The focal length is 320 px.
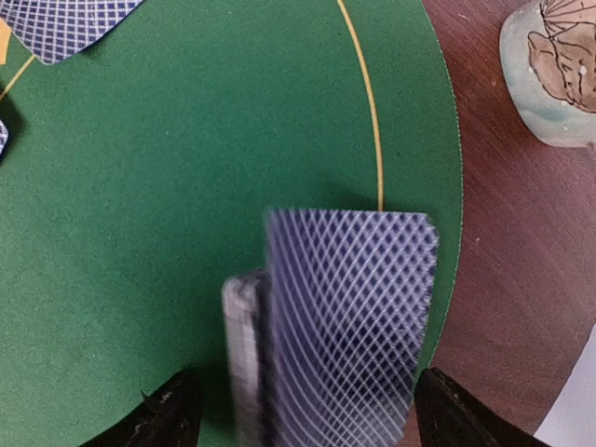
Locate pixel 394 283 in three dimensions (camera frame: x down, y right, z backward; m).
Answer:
(0.018, 0.027, -0.090)

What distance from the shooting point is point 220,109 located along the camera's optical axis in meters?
0.088

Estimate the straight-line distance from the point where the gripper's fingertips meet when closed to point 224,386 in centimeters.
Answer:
2.8

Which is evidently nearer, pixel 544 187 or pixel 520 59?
pixel 520 59

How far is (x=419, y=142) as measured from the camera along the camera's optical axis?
104 millimetres

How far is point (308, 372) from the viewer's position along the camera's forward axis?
0.086 metres

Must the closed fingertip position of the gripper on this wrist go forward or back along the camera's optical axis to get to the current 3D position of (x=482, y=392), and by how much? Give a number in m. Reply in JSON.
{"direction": "forward", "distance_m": 0.039}

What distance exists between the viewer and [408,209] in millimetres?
106

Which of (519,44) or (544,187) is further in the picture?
(544,187)

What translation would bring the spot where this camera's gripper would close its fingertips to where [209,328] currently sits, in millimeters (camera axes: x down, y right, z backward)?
(-21, -31, -1)

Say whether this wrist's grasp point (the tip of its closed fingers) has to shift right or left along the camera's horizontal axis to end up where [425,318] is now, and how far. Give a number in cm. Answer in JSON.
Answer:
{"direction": "right", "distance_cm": 3.8}

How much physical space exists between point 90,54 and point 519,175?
0.582 ft

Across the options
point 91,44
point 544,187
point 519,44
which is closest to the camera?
point 91,44

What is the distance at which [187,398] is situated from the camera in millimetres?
80

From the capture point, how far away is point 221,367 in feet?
0.311

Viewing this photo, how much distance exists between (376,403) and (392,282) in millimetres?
44

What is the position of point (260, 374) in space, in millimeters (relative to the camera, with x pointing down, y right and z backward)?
(44, -12, -83)

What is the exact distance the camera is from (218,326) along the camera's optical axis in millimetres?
94

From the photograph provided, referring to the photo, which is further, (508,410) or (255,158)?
(508,410)

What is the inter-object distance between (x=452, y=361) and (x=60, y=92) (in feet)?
0.603

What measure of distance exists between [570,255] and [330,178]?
6.31 inches

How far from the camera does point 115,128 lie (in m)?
0.081

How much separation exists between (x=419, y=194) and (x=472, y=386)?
4.14 inches

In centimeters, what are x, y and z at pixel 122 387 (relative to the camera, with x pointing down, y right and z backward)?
(5.8, -6.3, -8.7)

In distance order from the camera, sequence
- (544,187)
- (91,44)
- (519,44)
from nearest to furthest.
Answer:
(91,44) → (519,44) → (544,187)

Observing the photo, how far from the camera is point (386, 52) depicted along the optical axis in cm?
9.9

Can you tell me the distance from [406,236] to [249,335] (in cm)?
5.4
